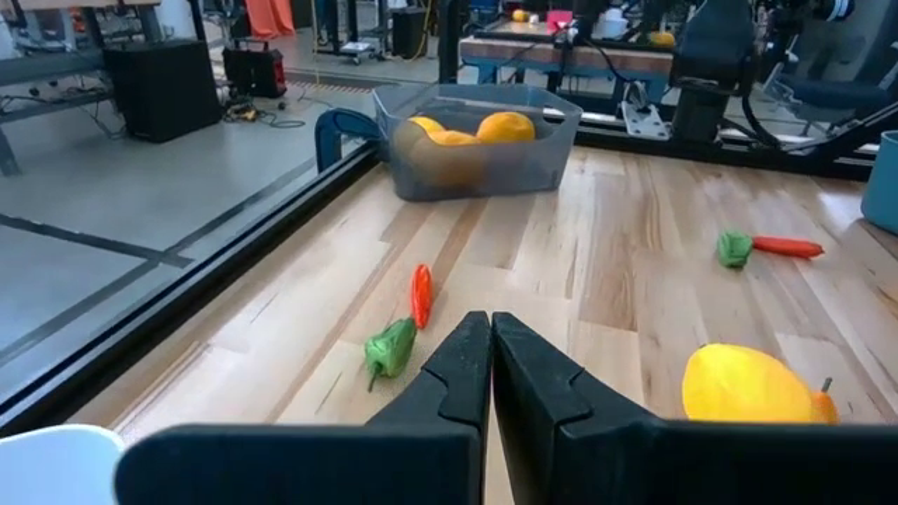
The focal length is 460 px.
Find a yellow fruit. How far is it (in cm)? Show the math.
Position in the image: (507, 126)
Endpoints: (479, 127), (533, 127)
Size in pixels = 533 − 479 = 54 px
Actual size ≈ 6.1 cm
Distance from the camera = focal length × actual size / size in pixels = 460 × 6.1 / 54 = 52.0 cm
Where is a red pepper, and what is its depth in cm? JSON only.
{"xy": [423, 286], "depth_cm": 31.0}
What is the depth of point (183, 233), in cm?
208.1
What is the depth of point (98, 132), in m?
3.21
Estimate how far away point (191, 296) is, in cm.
29.0
